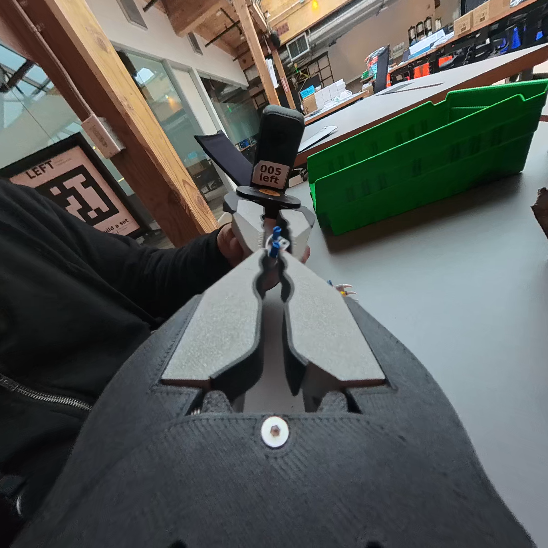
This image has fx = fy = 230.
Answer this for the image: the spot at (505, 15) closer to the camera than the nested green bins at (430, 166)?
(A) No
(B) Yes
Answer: A
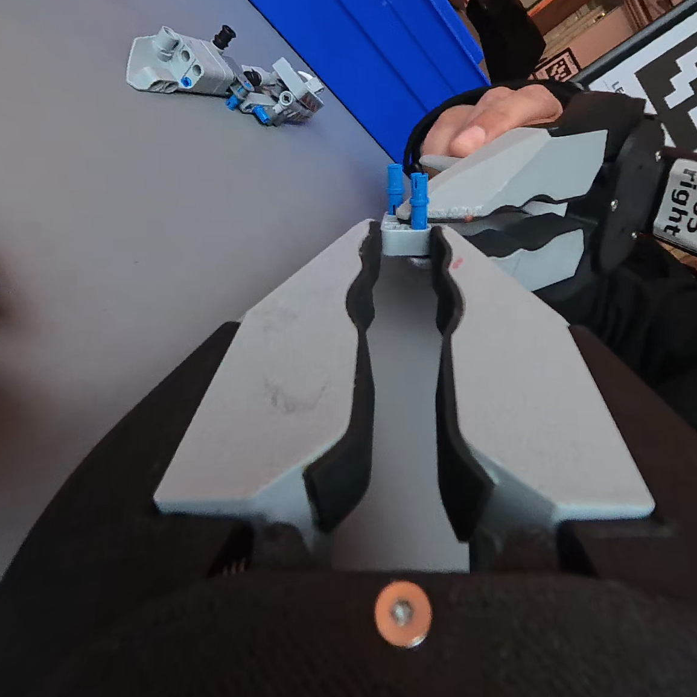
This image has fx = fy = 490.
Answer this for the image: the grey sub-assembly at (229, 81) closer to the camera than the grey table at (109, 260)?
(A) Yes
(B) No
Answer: B
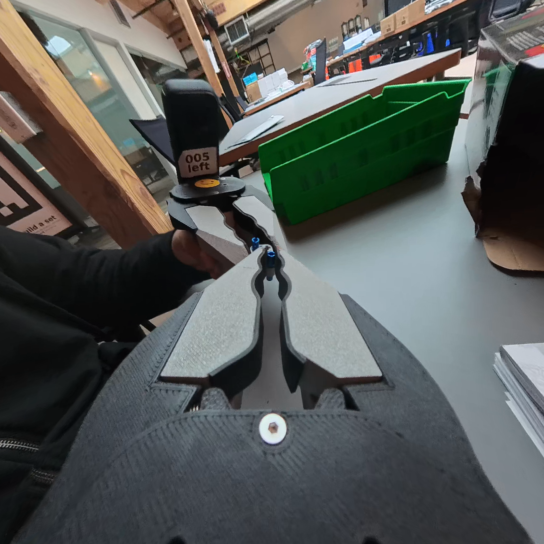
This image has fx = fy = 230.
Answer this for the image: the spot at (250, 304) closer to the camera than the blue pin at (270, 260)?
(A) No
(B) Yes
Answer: B
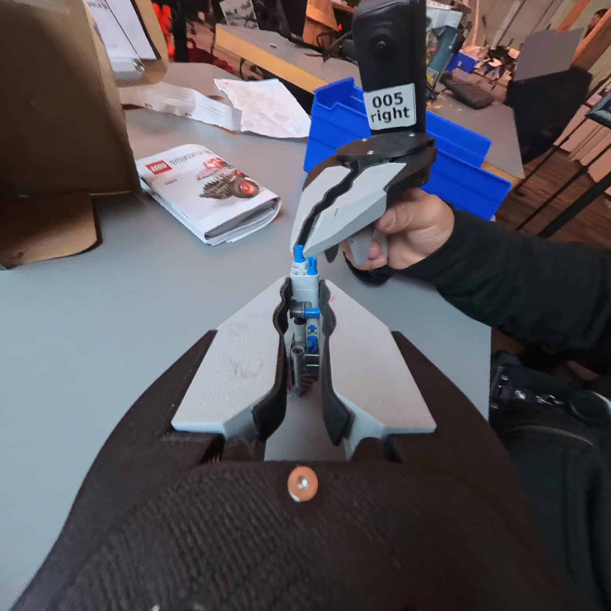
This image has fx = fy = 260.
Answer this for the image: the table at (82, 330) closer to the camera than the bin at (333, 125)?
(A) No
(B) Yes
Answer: B
